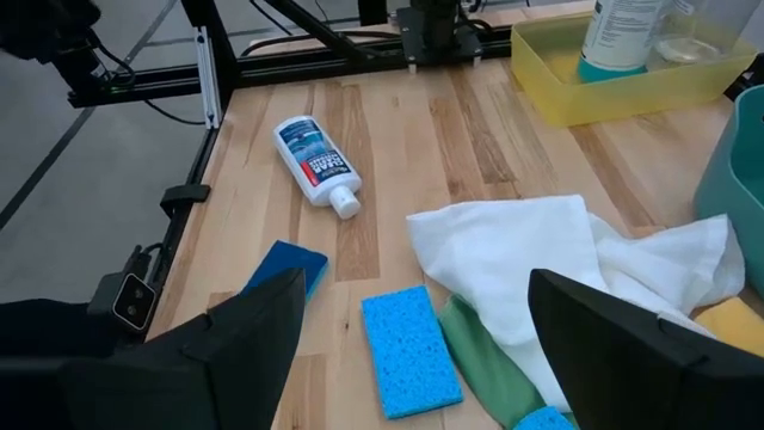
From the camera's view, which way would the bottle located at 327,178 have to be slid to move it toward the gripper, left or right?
Right

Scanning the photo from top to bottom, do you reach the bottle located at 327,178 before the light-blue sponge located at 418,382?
Yes

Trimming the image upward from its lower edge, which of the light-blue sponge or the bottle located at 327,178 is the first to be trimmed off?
The light-blue sponge

